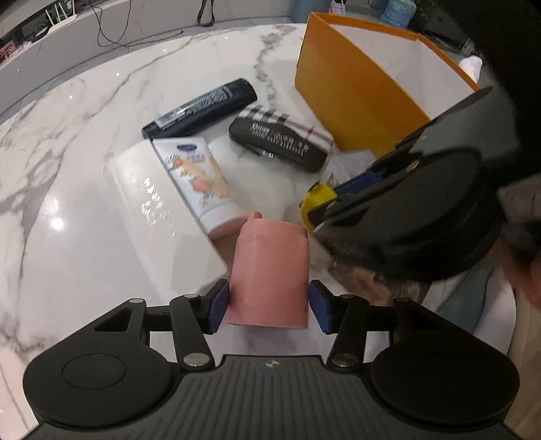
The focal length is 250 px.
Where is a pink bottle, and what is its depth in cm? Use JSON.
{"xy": [269, 277], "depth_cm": 13.3}
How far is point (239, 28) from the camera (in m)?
0.395
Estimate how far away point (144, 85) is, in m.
0.294
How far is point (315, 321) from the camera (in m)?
0.197
